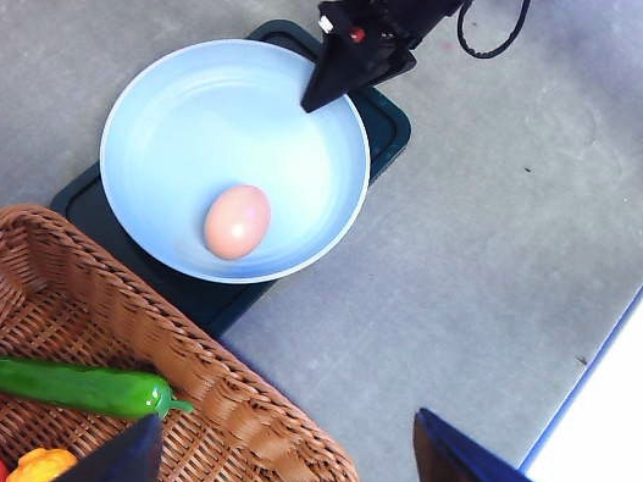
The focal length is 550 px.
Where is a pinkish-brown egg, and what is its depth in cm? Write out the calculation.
Position in the image: (237, 222)
Endpoints: (237, 186), (237, 258)
Apparent size = 258 - 186 = 72 px
True size ~ 5.5 cm
Depth = focal length * true size / apparent size = 550 * 5.5 / 72 = 42.0 cm
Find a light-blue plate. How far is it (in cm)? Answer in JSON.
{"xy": [195, 110], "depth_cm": 45.8}
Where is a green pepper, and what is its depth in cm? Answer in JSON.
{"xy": [50, 383], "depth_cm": 35.5}
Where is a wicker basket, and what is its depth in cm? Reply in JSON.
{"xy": [255, 427], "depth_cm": 35.6}
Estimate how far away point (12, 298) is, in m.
0.39
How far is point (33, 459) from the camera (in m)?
0.33
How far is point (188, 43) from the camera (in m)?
0.48
